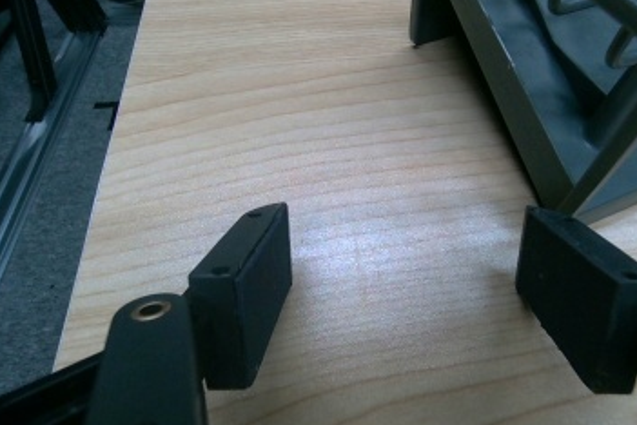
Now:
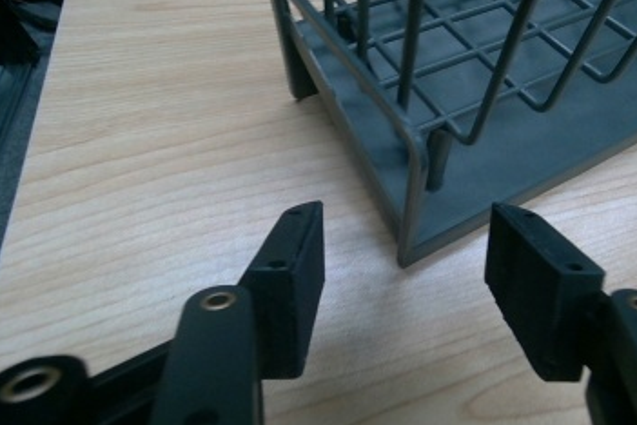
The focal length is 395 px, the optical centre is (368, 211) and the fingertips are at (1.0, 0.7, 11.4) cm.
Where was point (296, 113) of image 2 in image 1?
[415, 60]
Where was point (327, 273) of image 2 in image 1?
[462, 239]
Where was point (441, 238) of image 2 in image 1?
[610, 206]
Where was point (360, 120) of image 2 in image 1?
[521, 56]
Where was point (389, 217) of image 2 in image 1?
[538, 178]
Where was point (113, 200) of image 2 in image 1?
[215, 138]
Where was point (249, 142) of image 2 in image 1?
[363, 87]
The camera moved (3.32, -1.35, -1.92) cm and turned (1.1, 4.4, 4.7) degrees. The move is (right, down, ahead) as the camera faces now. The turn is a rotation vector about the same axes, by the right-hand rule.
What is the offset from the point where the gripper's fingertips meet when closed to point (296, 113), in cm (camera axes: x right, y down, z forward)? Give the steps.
Match in image 1: (415, 60)
Lens distortion: small
Corrected for the turn = (415, 60) rotated by (-1.1, -4.4, -4.7) degrees = (372, 67)
Disparity in x = 372 − 296 = 76 px
Pixels from centre = 372 − 368 = 4 px
Depth = (focal length × move right − pixels from centre × move ahead) / disparity = (395 × 3.32 − 4 × (-1.92)) / 76 = (1311.4 − (-7.68)) / 76 = 1319.08 / 76 = 17.4 cm
Right of the camera = (x − centre x) × depth / focal length = (296 − 368) × 17.4 / 395 = -3.2 cm
Down from the camera = (y − centre y) × depth / focal length = (113 − 211) × 17.4 / 395 = -4.3 cm
From the fingertips = (right, down, depth) − fingertips = (-3.2, -4.3, 17.4) − (1.0, 0.7, 11.4) = (-4.2, -5.0, 6.0) cm
Is that point where the fingertips would close? no
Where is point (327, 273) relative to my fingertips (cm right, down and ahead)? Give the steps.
Match in image 1: (462, 239)
Lens distortion: small
Corrected for the turn = (462, 239) rotated by (-1.1, -4.4, -4.7) degrees = (433, 240)
Disparity in x = 433 − 327 = 106 px
Pixels from centre = 433 − 368 = 65 px
Depth = (focal length × move right − pixels from centre × move ahead) / disparity = (395 × 3.32 − 65 × (-1.92)) / 106 = (1311.4 − (-124.8)) / 106 = 1436.2 / 106 = 13.5 cm
Right of the camera = (x − centre x) × depth / focal length = (327 − 368) × 13.5 / 395 = -1.4 cm
Down from the camera = (y − centre y) × depth / focal length = (273 − 211) × 13.5 / 395 = 2.1 cm
From the fingertips = (right, down, depth) − fingertips = (-1.4, 2.1, 13.5) − (1.0, 0.7, 11.4) = (-2.4, 1.4, 2.1) cm
Is that point where the fingertips would close? no
